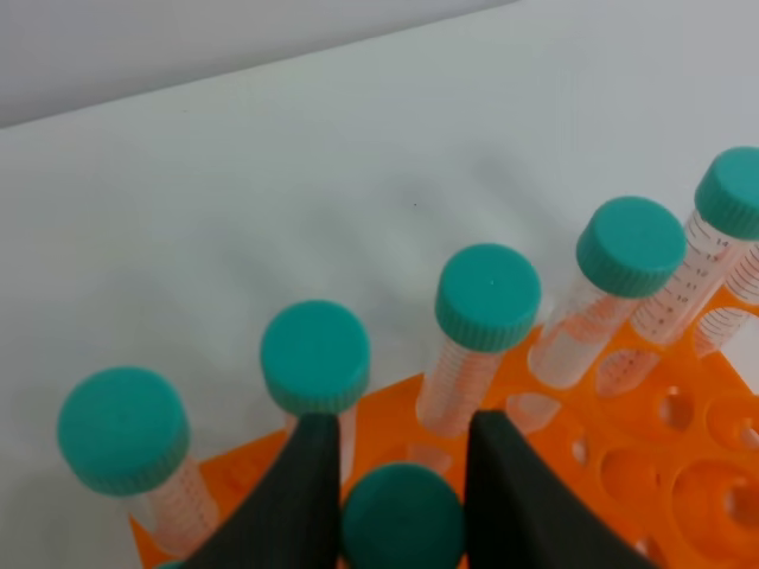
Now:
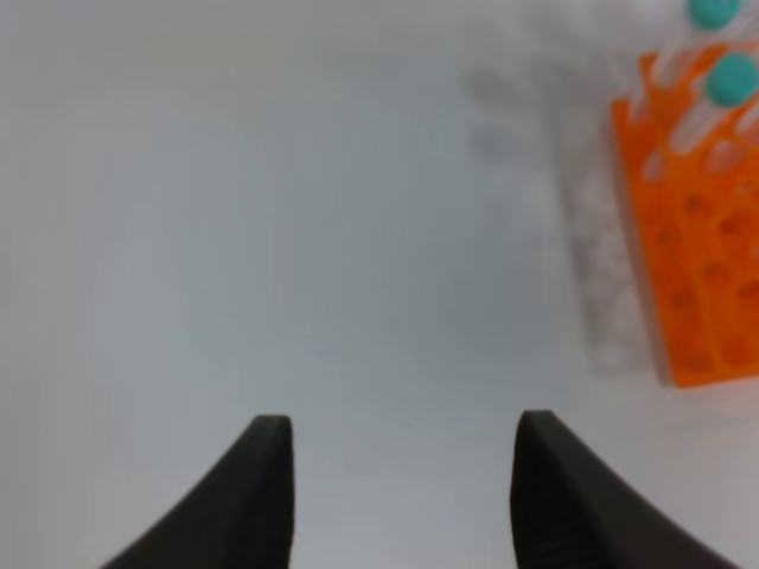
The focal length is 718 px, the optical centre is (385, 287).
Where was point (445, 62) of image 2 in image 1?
out of view
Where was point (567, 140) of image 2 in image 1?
out of view
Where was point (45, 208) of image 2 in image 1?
out of view
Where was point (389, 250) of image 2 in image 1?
out of view
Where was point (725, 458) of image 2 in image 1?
out of view
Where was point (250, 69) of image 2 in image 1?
out of view
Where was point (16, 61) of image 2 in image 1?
out of view
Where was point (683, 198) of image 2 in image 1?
out of view
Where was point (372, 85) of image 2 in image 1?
out of view
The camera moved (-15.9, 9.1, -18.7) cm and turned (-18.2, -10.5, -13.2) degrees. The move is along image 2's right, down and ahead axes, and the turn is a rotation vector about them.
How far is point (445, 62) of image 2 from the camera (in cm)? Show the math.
Same point in image 1: out of view, so can't triangulate
Estimated depth ~ 41.9 cm
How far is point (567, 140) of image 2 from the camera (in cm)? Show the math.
Same point in image 1: out of view, so can't triangulate
Estimated depth ~ 41.1 cm
